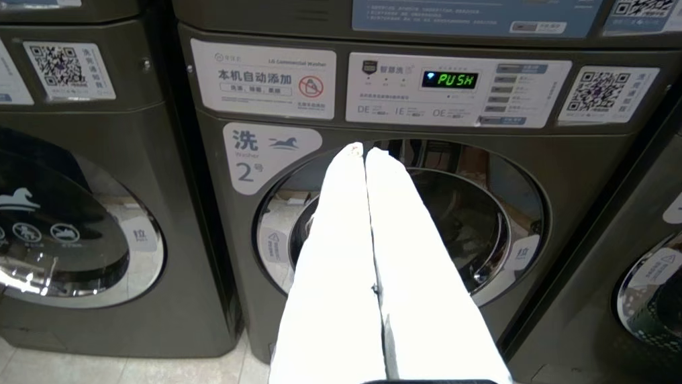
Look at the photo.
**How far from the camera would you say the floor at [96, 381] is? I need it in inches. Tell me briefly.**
Maybe 46.6 inches.

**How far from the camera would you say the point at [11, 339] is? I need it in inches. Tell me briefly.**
Maybe 46.6 inches.

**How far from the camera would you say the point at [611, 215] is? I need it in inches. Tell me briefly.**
Maybe 31.4 inches.

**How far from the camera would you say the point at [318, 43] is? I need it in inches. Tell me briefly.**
Maybe 21.3 inches.

